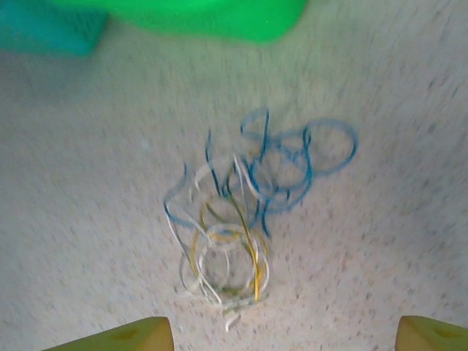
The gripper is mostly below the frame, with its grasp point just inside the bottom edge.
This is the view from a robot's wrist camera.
| in-plane offset from the gripper's centerline to the teal basket seen at (24, 23) (meters) | left 0.243, up 0.079 |
| claw tip to the bright green basket seen at (255, 12) distance (meters) | 0.232 |
| lens-to-teal basket seen at (24, 23) distance (meters) | 0.333 |
